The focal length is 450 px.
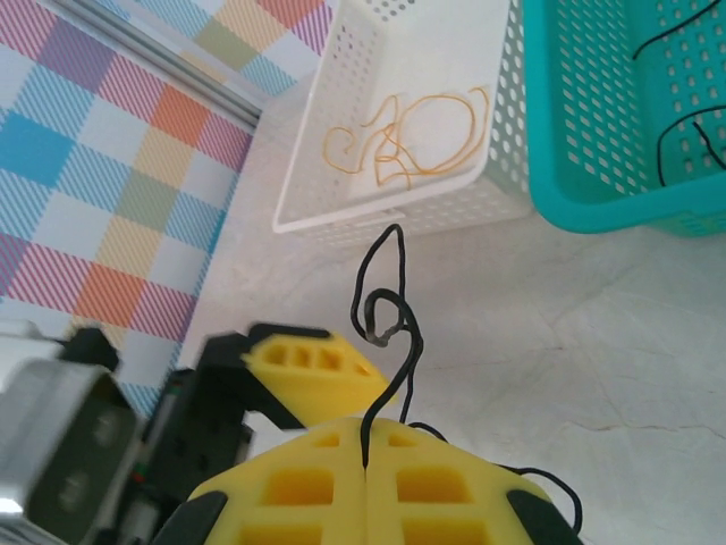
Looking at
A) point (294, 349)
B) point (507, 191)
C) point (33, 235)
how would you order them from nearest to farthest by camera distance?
point (294, 349) < point (507, 191) < point (33, 235)

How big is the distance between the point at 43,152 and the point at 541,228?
0.722 m

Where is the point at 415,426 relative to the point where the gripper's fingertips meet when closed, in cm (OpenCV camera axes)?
(4.4, 8.4, 25.5)

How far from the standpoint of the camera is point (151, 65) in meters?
0.783

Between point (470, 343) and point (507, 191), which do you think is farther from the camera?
point (470, 343)

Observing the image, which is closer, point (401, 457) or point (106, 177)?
point (401, 457)

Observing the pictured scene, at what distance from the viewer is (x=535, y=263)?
1.052 feet

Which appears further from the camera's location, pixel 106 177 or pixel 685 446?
pixel 106 177

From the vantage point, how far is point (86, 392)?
0.414 feet

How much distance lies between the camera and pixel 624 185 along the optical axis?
249 mm

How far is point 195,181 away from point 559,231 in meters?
0.699

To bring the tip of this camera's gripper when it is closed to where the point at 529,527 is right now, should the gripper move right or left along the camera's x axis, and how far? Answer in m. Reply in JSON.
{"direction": "right", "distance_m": 0.020}

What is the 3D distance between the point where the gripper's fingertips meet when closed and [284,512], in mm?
36

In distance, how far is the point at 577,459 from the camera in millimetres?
258

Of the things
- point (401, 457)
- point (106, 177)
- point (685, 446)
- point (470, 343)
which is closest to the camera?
point (401, 457)

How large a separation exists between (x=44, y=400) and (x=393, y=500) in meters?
0.107

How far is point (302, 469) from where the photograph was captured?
0.071 meters

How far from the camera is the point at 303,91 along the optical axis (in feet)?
2.414

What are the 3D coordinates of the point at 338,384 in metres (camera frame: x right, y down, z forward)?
(-0.008, 0.047, 0.189)

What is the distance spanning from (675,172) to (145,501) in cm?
32.5

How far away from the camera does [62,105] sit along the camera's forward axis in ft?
2.276

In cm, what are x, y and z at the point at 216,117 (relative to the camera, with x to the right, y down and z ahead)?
(-27.6, -30.5, 86.4)

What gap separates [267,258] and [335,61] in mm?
270

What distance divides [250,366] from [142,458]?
5.4 centimetres

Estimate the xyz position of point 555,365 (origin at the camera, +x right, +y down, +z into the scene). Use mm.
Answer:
(127, 59, 286)

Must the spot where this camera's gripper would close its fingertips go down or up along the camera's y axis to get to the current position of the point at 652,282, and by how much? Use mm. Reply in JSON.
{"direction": "up", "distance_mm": 30}

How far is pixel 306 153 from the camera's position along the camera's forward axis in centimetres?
49.0
